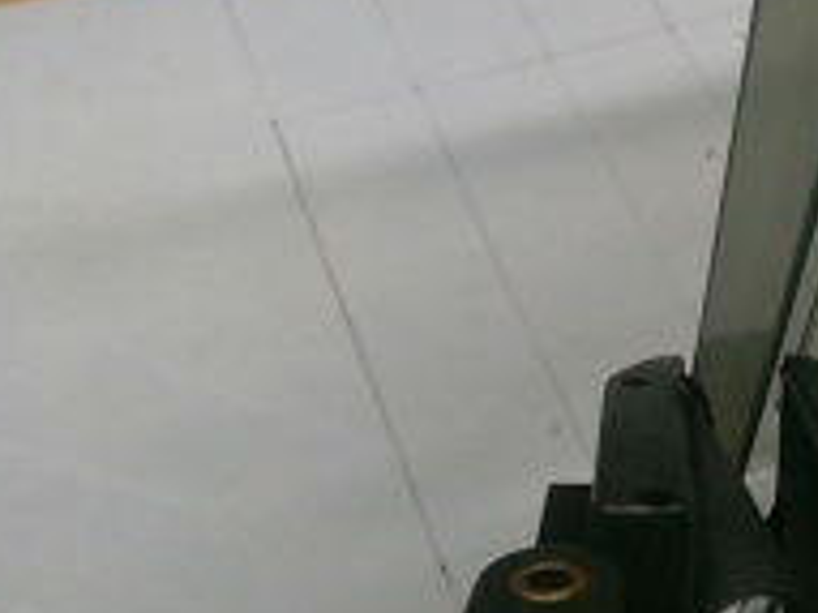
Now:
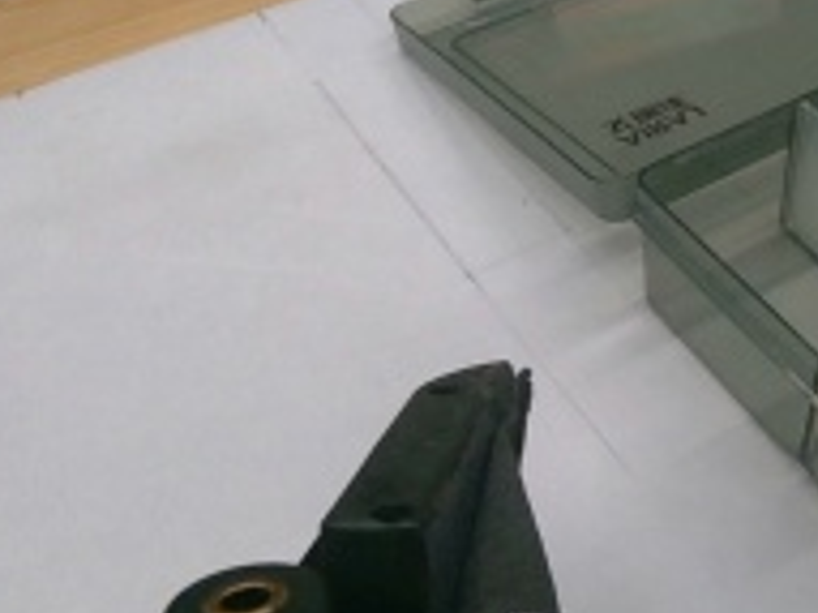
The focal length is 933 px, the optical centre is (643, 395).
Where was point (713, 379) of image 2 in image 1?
out of view
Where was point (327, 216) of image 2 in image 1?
[240, 396]
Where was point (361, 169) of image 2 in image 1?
[311, 311]
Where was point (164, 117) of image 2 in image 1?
[24, 143]
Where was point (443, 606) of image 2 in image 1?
on the gripper
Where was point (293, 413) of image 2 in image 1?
out of view
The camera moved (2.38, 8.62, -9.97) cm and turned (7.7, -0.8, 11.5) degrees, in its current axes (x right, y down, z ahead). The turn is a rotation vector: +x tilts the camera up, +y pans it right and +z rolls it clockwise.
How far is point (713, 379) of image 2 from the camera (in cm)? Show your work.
In image 1: out of view, so can't triangulate
Depth ~ 22.7 cm
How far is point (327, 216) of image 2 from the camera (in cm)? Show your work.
In image 1: (240, 396)
Lens distortion: small
With the camera's turn undone = (240, 396) rotated by (-7.7, 0.8, -11.5) degrees = (270, 601)
Disparity in y = 601 - 216 = 385 px
Pixels from centre = 601 - 395 = 206 px
Depth = (focal length * move down - pixels from centre * move ahead) / disparity = (933 * 8.62 - 206 * (-9.97)) / 385 = (8042.46 - (-2053.82)) / 385 = 10096.28 / 385 = 26.2 cm
